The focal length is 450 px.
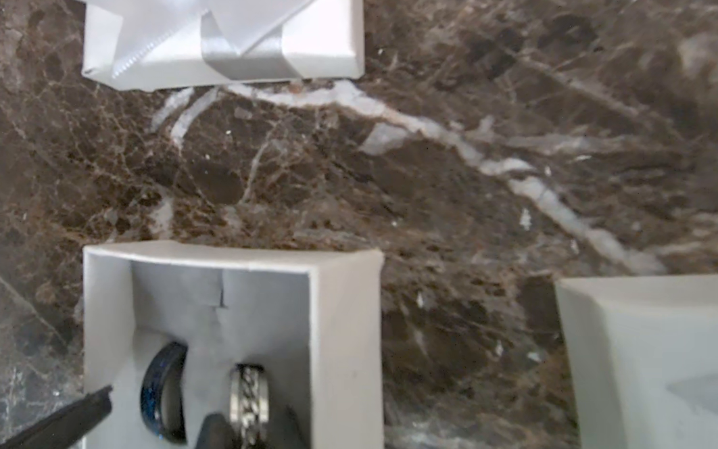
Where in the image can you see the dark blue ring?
(154, 389)

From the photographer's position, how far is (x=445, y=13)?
0.134 meters

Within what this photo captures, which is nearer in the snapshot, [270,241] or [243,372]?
[243,372]

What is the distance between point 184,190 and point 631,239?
12.3 cm

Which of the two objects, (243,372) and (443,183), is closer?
(243,372)

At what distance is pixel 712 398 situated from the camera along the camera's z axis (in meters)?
0.107

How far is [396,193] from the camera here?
136 millimetres

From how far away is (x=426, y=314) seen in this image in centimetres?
13.7

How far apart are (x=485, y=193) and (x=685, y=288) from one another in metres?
0.044

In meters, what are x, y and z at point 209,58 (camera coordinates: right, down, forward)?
(-0.036, -0.037, 0.102)

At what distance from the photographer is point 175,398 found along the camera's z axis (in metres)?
0.114

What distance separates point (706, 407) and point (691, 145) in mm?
58

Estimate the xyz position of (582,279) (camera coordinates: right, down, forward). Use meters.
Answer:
(0.052, 0.012, 0.131)

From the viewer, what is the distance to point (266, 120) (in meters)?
0.138

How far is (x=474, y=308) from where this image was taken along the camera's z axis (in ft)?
0.447

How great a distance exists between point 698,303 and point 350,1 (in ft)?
0.295

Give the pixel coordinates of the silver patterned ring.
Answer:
(245, 392)

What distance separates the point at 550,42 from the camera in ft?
0.435

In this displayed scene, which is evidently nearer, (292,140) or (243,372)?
(243,372)
